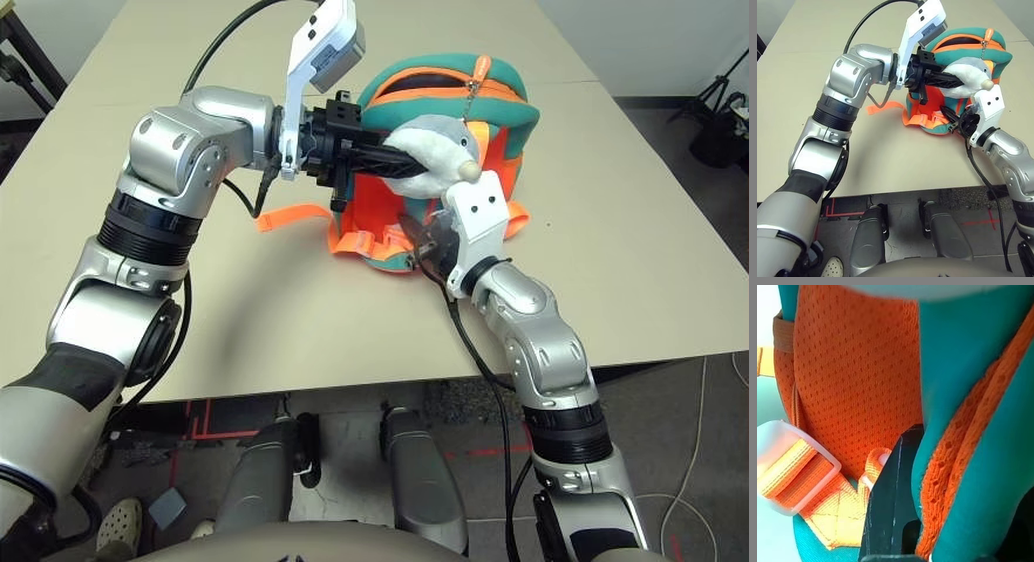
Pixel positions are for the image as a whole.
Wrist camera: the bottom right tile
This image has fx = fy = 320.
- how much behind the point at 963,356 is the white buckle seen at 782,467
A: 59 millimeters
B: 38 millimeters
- A
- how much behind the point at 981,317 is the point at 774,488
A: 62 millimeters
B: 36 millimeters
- A
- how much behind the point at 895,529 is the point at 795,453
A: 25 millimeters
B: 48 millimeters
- B
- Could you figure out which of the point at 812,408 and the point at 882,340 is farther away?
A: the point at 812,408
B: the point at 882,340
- A
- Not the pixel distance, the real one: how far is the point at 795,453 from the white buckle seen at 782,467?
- 7 millimeters.
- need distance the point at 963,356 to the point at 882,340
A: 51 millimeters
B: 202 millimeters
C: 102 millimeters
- A
